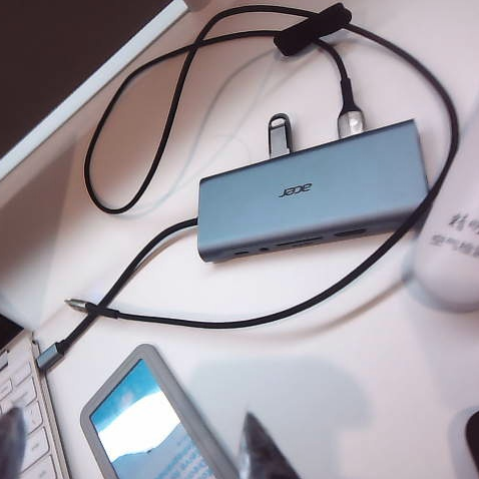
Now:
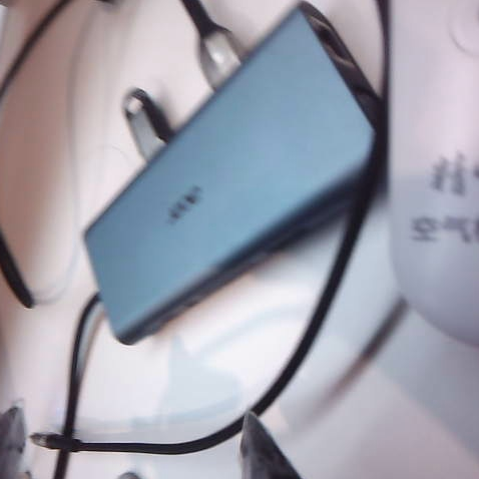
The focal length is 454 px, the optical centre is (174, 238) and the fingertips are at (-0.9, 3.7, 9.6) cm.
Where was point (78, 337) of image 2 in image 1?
[153, 244]
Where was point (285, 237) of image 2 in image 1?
[350, 230]
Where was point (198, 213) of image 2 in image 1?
[303, 198]
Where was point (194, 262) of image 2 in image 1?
[284, 224]
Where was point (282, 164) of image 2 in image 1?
[369, 191]
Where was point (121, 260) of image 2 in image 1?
[227, 205]
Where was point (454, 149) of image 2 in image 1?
[465, 212]
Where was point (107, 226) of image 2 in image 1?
[224, 182]
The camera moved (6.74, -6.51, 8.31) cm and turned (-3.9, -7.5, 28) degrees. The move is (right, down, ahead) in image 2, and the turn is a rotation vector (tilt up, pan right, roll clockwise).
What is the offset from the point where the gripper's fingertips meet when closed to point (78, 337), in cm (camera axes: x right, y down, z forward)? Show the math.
Same point in image 1: (153, 244)
Lens distortion: small
Without the rotation = (153, 244) rotated by (3.9, 7.5, -28) degrees = (208, 209)
Parallax in x = 208 − 78 = 130 px
Pixels from centre = 208 − 174 = 34 px
Depth = (focal length × move right − pixels from centre × move ahead) / parallax = (454 × 6.74 − 34 × 8.31) / 130 = (3059.96 − 282.54) / 130 = 2777.42 / 130 = 21.4 cm
Right of the camera = (x − centre x) × depth / focal length = (78 − 174) × 21.4 / 454 = -4.5 cm
Down from the camera = (y − centre y) × depth / focal length = (337 − 238) × 21.4 / 454 = 4.7 cm
From the fingertips = (right, down, depth) − fingertips = (-4.5, 4.7, 21.4) − (-0.9, 3.7, 9.6) = (-3.6, 1.0, 11.8) cm
Is that point where the fingertips would close? no
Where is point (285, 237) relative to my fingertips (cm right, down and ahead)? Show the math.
Same point in image 1: (350, 230)
Lens distortion: small
Without the rotation = (350, 230) rotated by (3.9, 7.5, -28) degrees = (388, 96)
Parallax in y = 96 − 237 = -141 px
Pixels from centre = 96 − 238 = -142 px
Depth = (focal length × move down − pixels from centre × move ahead) / parallax = (454 × (-6.51) − (-142) × 8.31) / (-141) = (-2955.54 − (-1180.02)) / (-141) = -1775.52 / (-141) = 12.6 cm
Right of the camera = (x − centre x) × depth / focal length = (285 − 174) × 12.6 / 454 = 3.1 cm
Down from the camera = (y − centre y) × depth / focal length = (237 − 238) × 12.6 / 454 = 0.0 cm
From the fingertips = (right, down, depth) − fingertips = (3.1, 0.0, 12.6) − (-0.9, 3.7, 9.6) = (4.0, -3.7, 3.0) cm
Is that point where the fingertips would close? no
